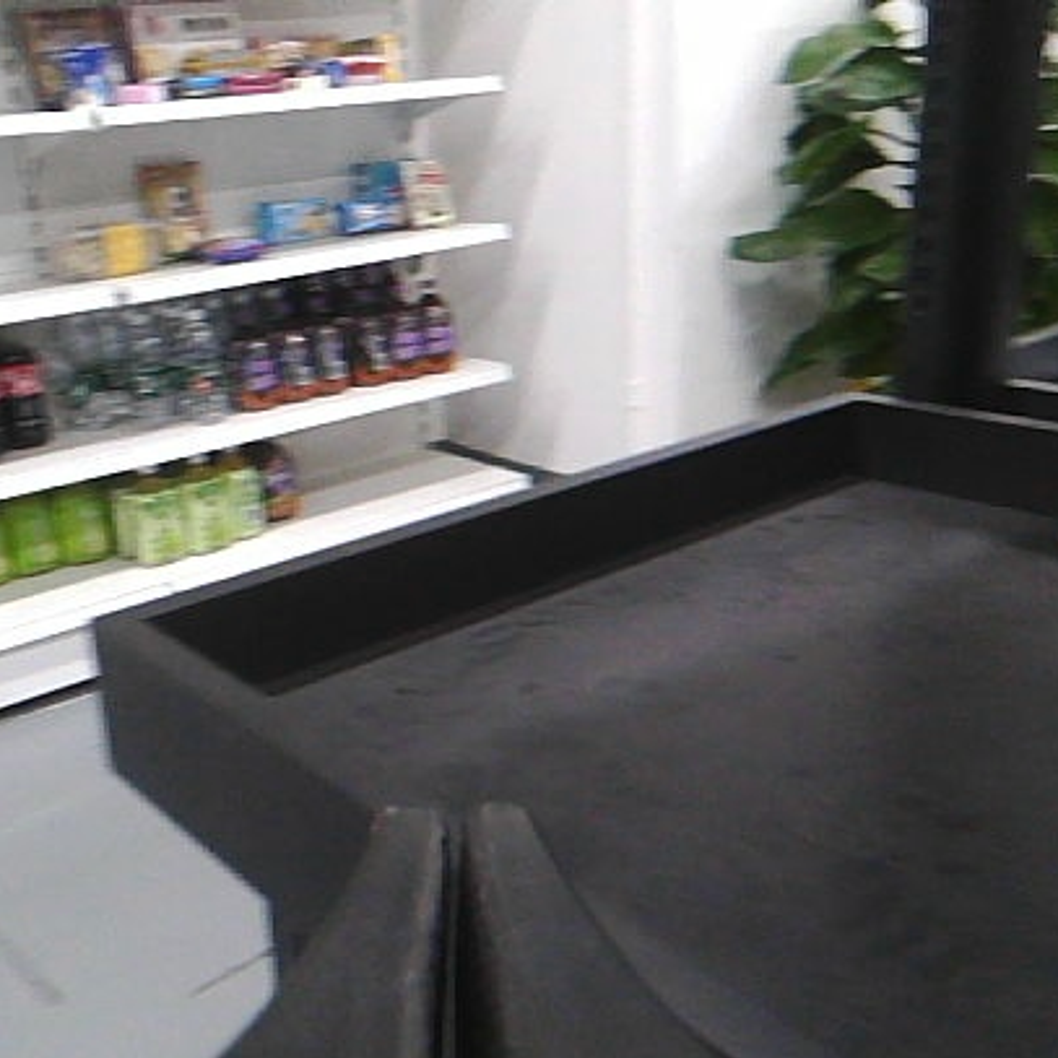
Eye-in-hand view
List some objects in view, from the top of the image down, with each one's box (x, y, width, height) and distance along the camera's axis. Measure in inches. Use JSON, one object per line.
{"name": "clear water bottle", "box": [169, 304, 60, 120], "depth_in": 102.4}
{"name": "clear water bottle", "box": [120, 309, 54, 115], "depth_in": 103.9}

